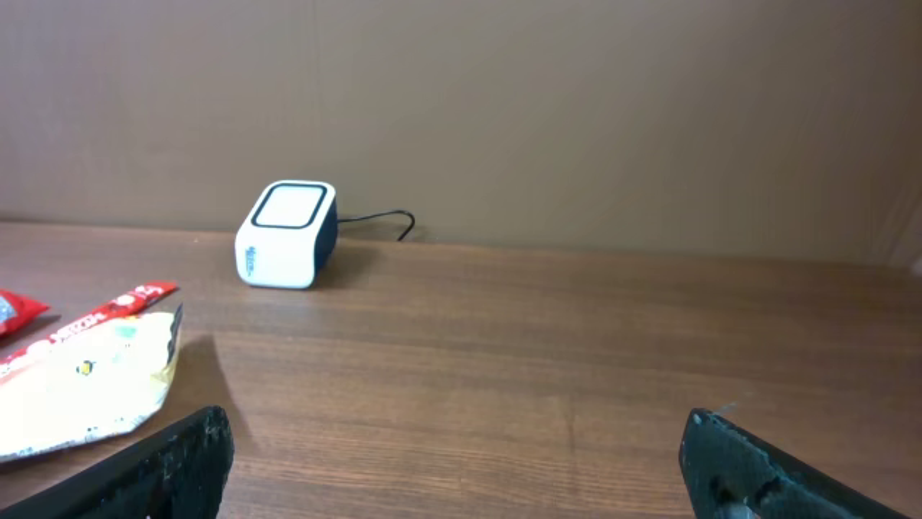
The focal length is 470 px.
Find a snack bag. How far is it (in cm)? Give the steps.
Pixel: (78, 398)
Endpoints: (79, 334), (103, 438)
Span in pixels = sqrt((103 - 79)^2 + (438 - 334)^2) = 107 px
True span: about 7.7 cm
Distance = focal length * true span / span in pixels = 470 * 7.7 / 107 = 33.8 cm
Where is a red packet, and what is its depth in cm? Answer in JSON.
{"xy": [133, 302], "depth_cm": 46.9}
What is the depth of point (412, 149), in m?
0.595
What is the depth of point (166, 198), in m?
0.654
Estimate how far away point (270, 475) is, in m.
0.300
